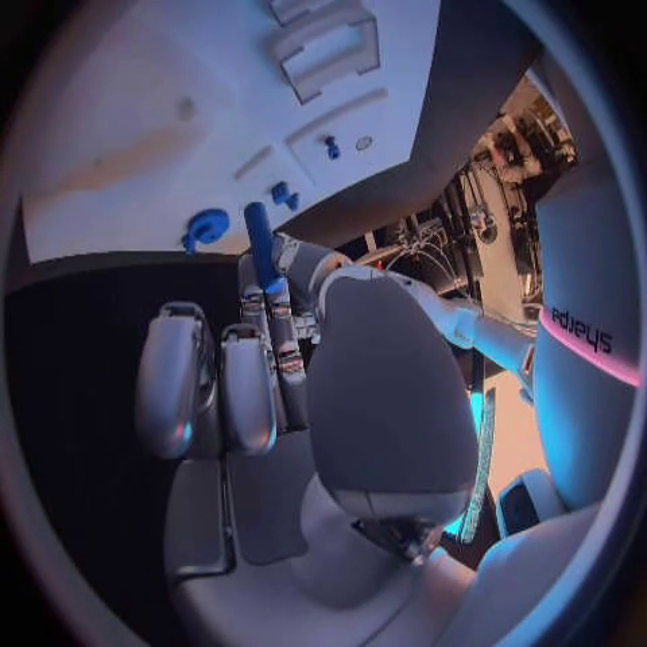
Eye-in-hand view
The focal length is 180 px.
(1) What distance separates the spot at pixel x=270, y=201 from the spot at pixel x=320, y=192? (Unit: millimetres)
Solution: Straight line: 86 mm.
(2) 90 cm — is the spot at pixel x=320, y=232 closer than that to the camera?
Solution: Yep
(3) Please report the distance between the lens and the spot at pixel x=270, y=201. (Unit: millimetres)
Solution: That's 241 mm.
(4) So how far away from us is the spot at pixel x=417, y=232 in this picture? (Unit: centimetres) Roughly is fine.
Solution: It's about 115 cm away.
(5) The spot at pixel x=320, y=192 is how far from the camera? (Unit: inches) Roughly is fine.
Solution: Somewhere near 11 in.
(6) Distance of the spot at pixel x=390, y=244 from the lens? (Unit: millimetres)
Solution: Roughly 1562 mm.
